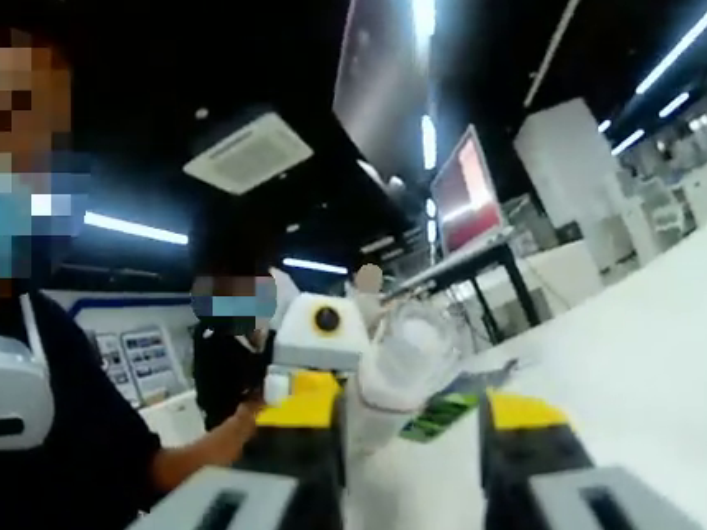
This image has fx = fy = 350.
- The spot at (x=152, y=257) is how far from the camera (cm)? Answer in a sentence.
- The depth of the spot at (x=152, y=257) is 460 centimetres.
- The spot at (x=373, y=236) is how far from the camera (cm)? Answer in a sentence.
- The depth of the spot at (x=373, y=236) is 604 centimetres.
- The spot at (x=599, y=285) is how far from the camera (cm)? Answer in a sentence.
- The depth of the spot at (x=599, y=285) is 171 centimetres.
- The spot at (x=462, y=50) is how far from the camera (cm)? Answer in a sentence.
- The depth of the spot at (x=462, y=50) is 271 centimetres.
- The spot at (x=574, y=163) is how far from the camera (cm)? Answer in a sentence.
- The depth of the spot at (x=574, y=163) is 398 centimetres.
